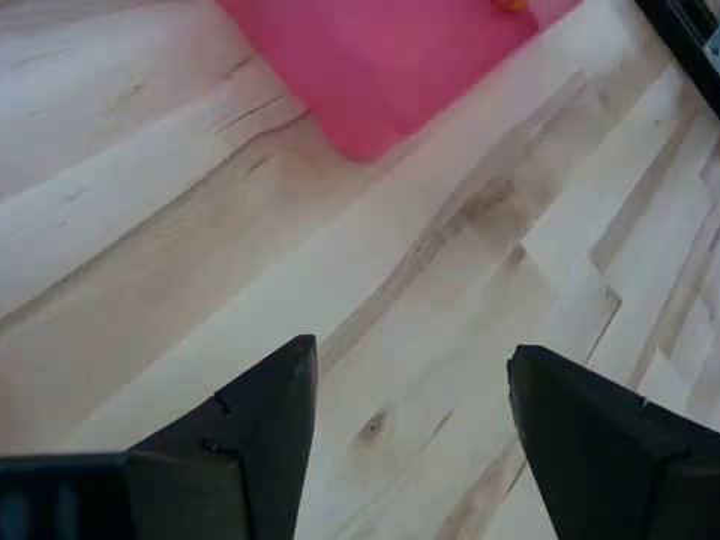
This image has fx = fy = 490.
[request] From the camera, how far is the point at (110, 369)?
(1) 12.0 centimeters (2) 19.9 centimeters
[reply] (2)
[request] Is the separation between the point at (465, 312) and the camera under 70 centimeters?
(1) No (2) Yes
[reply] (2)
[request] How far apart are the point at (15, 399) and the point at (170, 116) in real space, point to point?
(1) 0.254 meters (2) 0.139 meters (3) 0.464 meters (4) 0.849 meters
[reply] (2)
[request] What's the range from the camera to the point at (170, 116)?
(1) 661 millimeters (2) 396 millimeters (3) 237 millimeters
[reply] (3)
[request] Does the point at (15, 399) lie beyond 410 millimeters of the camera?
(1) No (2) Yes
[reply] (1)
